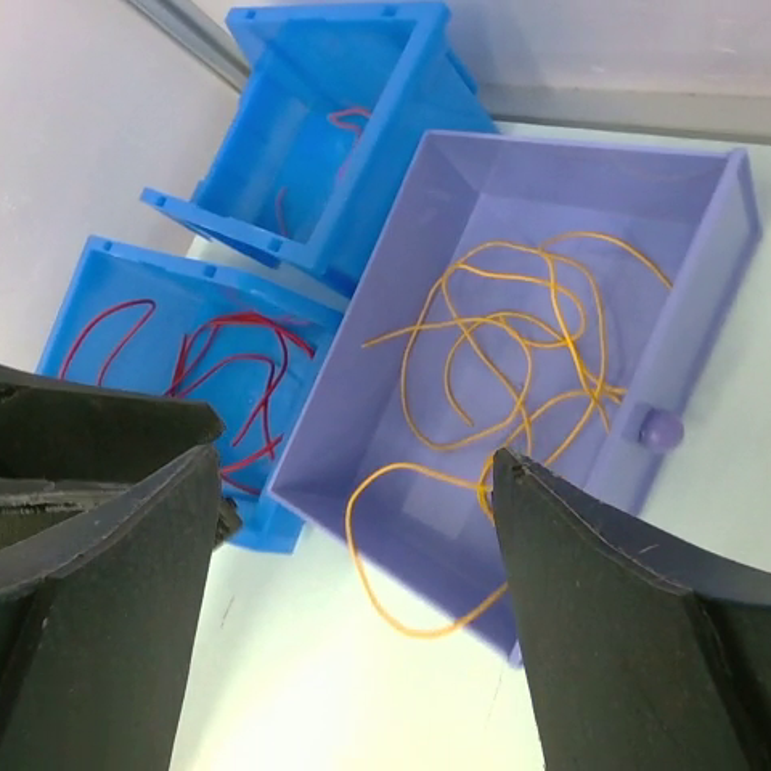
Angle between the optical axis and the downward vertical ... 40 deg
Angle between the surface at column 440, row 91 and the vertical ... 9 deg
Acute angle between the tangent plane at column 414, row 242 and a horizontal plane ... 86 deg
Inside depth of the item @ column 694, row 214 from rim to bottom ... 7.0 centimeters
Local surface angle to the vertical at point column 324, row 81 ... 0 deg
